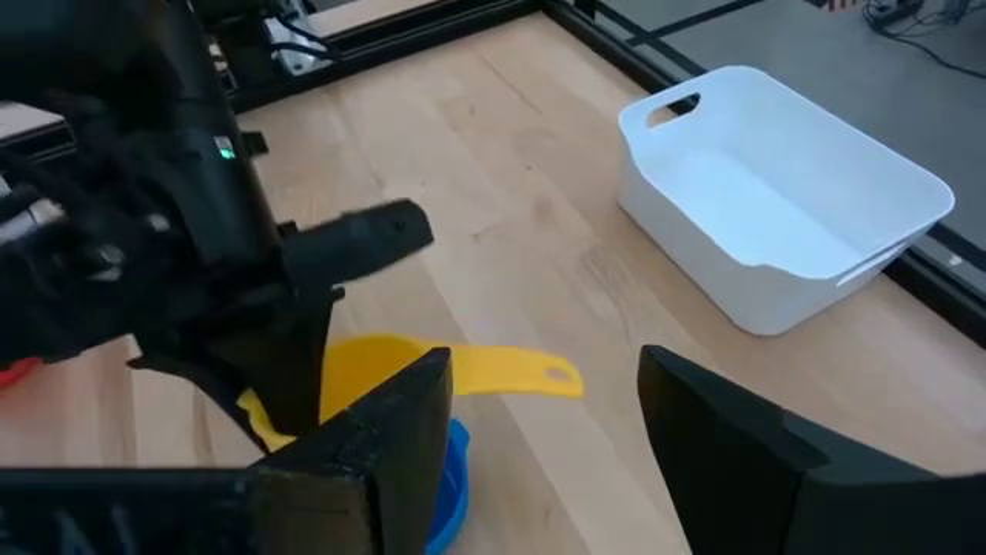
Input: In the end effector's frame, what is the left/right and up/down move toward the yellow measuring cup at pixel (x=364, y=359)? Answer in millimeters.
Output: To center the yellow measuring cup at pixel (x=364, y=359) on the tool axis, the gripper moves 68 mm left and 53 mm down.
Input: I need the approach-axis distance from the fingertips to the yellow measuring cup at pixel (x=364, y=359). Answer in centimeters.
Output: Projected onto the approach axis, the distance from the fingertips to the yellow measuring cup at pixel (x=364, y=359) comes to 9.6 cm.
